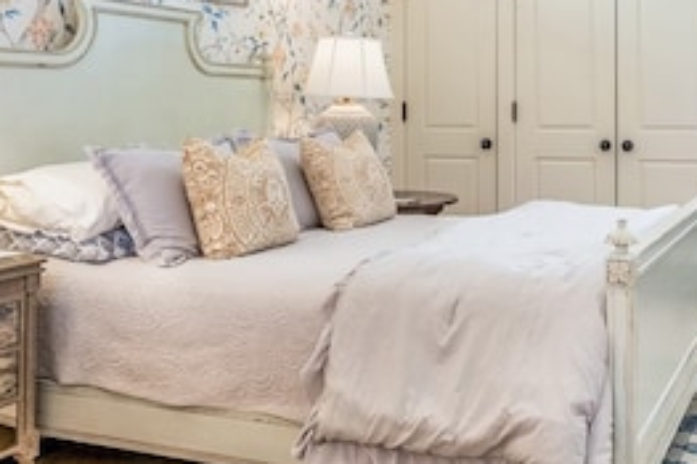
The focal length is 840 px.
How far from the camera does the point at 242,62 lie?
3898mm

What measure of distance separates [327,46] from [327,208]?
3.25 ft

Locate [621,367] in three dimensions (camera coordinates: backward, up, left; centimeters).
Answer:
(-184, -30, -61)

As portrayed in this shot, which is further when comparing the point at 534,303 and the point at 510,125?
the point at 510,125

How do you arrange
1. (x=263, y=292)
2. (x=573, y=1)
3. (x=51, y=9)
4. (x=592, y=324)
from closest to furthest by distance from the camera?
(x=592, y=324)
(x=263, y=292)
(x=51, y=9)
(x=573, y=1)

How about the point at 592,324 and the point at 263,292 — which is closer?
the point at 592,324

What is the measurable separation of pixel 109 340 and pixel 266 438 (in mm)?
533

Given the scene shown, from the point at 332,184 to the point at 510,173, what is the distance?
1959mm

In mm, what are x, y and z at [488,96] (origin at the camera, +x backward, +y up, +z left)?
(-4854, 798, -834)

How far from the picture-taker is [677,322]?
7.95ft

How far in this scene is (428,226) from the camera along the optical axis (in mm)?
3091

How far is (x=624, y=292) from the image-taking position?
71.3 inches

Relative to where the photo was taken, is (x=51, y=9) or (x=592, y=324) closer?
(x=592, y=324)

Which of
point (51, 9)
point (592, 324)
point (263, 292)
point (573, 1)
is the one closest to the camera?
point (592, 324)

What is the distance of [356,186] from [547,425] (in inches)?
62.8

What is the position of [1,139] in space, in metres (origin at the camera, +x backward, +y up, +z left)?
(-2.87, 0.31, 1.05)

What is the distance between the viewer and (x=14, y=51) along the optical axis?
2.89 meters

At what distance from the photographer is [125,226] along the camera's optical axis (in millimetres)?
2683

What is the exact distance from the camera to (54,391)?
2.65m

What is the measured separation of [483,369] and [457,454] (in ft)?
0.62

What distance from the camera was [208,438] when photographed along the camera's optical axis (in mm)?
2398

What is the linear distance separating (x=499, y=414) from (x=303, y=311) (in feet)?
1.95

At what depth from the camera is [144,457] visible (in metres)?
2.98
